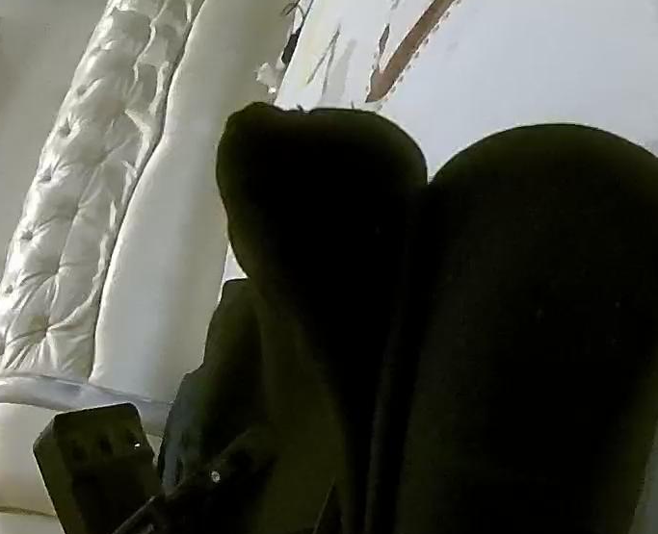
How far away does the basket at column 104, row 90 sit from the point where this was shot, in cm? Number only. not in this picture
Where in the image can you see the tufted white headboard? column 118, row 177
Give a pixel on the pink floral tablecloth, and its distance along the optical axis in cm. can't see any pink floral tablecloth
